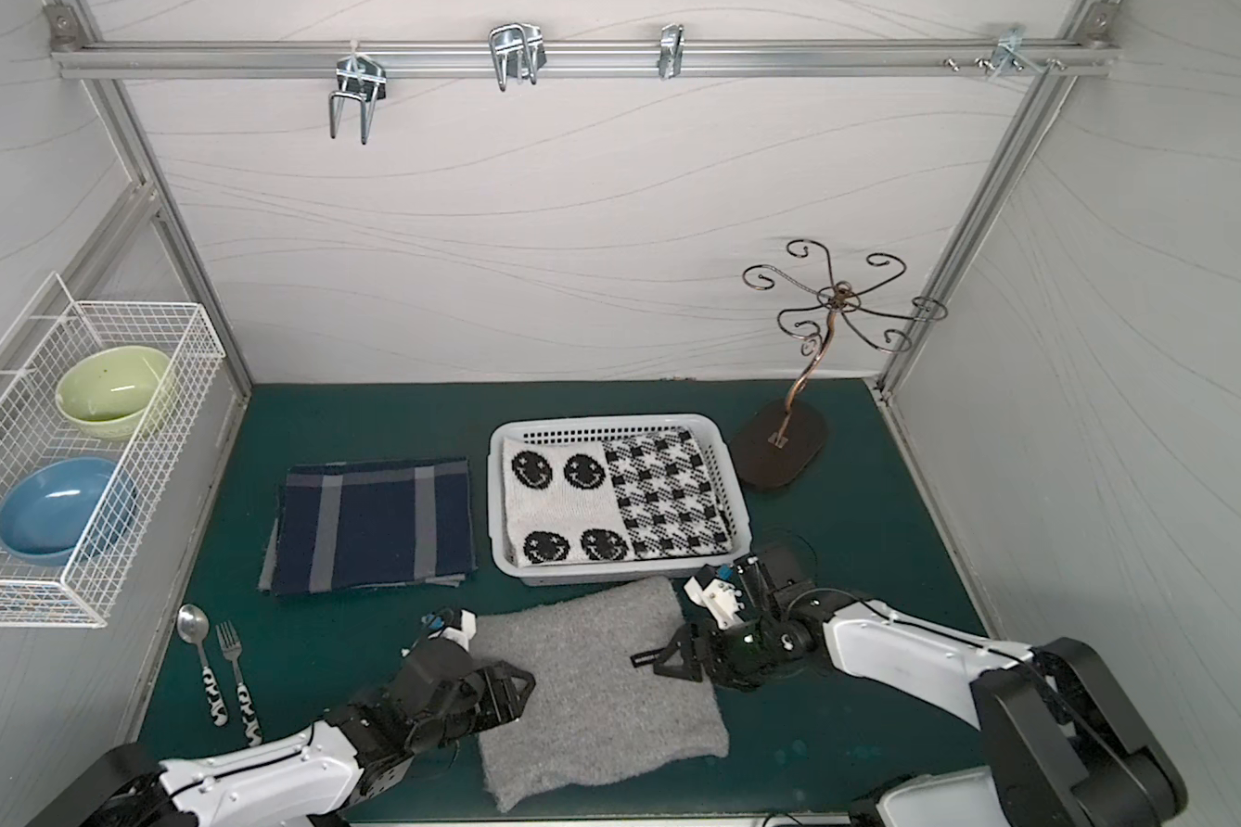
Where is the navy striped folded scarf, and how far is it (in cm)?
(337, 525), 101.3 cm
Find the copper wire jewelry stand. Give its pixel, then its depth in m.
(778, 444), 1.124 m
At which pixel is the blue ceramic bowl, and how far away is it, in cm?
(57, 511), 66.9 cm
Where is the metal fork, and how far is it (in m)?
(229, 642), 0.919 m
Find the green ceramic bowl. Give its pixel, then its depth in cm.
(108, 392), 74.6 cm
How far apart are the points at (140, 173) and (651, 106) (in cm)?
69.3
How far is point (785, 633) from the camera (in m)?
0.68
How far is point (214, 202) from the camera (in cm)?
98.1
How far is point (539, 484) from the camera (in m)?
0.97
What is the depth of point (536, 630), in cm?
88.3
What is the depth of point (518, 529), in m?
0.91
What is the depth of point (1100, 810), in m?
0.43
